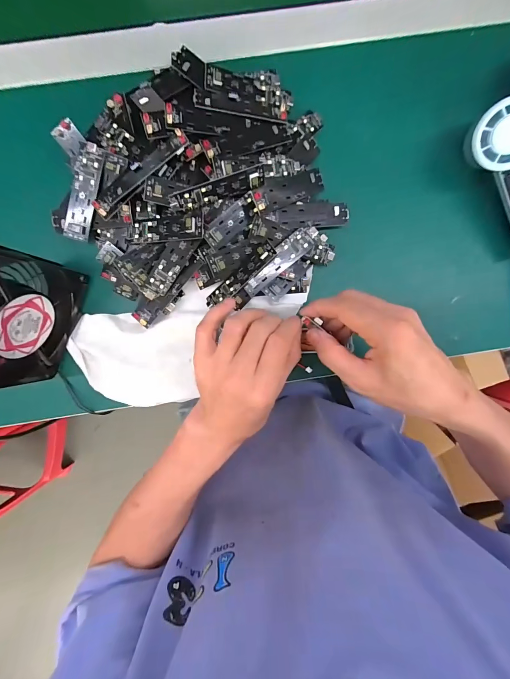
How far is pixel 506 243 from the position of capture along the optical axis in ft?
1.115

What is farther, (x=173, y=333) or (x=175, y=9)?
(x=175, y=9)

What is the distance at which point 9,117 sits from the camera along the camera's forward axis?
0.323m

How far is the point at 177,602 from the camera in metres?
0.251

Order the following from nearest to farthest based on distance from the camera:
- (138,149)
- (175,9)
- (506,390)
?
(138,149) → (175,9) → (506,390)

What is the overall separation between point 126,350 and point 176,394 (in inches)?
2.86

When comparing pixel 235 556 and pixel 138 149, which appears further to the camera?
pixel 138 149

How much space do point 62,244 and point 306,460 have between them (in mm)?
358

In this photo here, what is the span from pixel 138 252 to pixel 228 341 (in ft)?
0.471

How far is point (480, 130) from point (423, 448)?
385 millimetres

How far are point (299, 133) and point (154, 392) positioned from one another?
0.317 m

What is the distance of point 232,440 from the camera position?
279 millimetres

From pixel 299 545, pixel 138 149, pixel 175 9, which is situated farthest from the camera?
pixel 175 9

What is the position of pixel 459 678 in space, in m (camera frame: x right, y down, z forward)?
(0.103, 0.170, 0.155)

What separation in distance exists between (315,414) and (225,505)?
0.516 ft

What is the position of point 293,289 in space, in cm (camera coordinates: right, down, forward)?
(4.2, -5.5, 33.9)

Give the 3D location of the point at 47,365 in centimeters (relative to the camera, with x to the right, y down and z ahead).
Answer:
(-21.5, 2.7, 31.9)

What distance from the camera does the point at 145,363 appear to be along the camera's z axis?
1.123 feet

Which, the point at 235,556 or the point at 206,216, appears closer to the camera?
the point at 235,556

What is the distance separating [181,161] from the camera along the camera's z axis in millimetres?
304

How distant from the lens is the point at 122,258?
1.017 ft

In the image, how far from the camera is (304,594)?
20.2cm

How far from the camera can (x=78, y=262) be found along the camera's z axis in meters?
0.338
